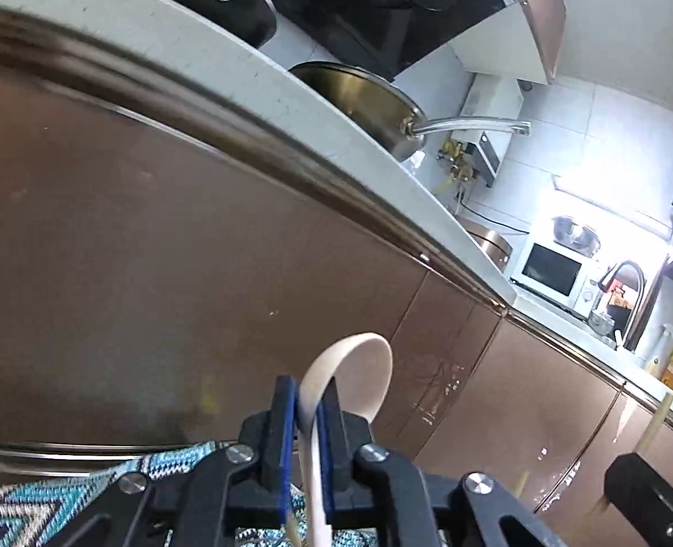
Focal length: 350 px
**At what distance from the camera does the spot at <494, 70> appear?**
Maybe 1.170 meters.

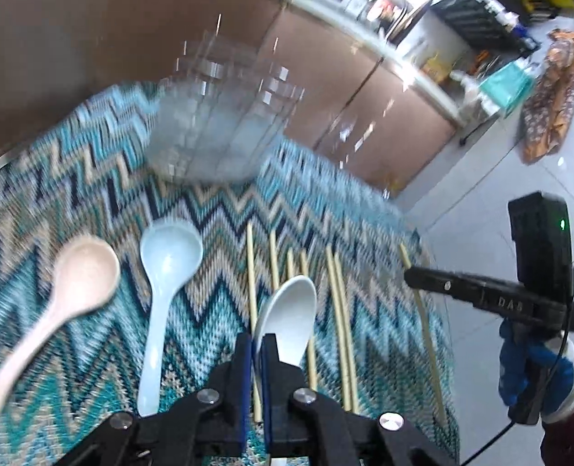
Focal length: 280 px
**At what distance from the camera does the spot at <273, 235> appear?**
Maybe 0.302 meters.

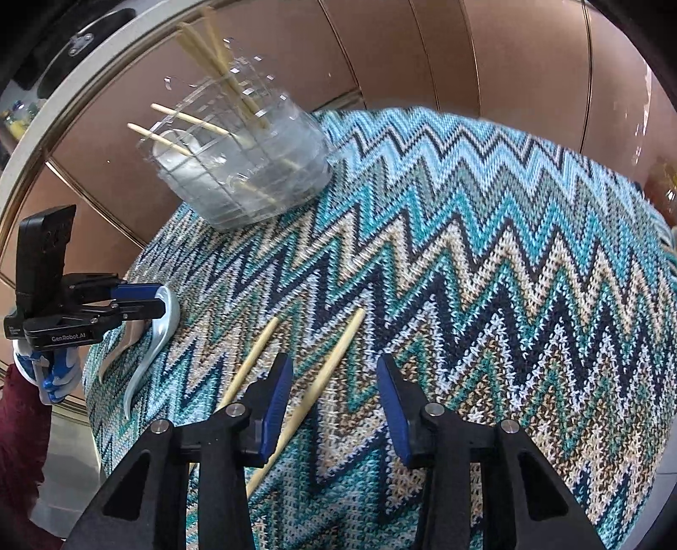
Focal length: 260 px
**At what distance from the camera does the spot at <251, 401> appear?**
Maybe 0.081 meters.

